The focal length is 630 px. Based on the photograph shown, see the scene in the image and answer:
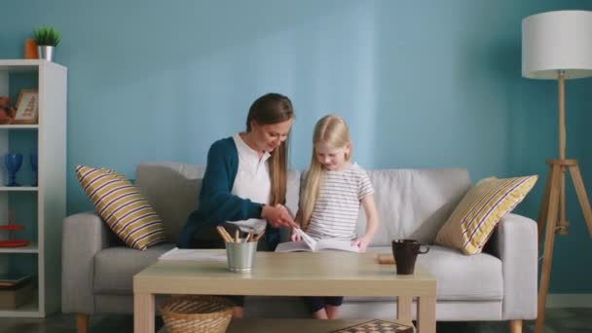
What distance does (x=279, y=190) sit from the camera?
2.58m

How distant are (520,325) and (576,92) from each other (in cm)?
147

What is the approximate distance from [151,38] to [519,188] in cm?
206

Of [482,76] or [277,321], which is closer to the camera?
[277,321]

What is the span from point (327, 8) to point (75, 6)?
4.53 feet

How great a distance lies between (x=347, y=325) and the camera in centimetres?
203

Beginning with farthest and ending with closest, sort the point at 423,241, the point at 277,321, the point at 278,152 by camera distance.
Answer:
the point at 423,241 > the point at 278,152 > the point at 277,321

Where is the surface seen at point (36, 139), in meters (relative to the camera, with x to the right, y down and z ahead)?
(-1.43, -0.15, 3.49)

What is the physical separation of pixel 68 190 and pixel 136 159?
0.42m

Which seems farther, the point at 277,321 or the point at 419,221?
the point at 419,221

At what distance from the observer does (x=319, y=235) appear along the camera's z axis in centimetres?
261

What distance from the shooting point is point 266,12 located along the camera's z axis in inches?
135

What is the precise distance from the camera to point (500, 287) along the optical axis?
2.57 m

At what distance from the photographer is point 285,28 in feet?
11.3

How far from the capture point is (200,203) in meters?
2.53

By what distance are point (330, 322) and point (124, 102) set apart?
6.35 ft

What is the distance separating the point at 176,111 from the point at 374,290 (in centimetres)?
205

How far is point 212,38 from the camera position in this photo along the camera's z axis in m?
3.45

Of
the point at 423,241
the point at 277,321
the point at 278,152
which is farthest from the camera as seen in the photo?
the point at 423,241

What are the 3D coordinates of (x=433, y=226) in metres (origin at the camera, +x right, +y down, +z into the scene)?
(0.67, 0.29, 3.05)

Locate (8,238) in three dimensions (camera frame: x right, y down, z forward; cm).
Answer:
(-158, 39, 347)

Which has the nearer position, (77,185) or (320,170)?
(320,170)

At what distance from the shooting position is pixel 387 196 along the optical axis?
3.11 metres
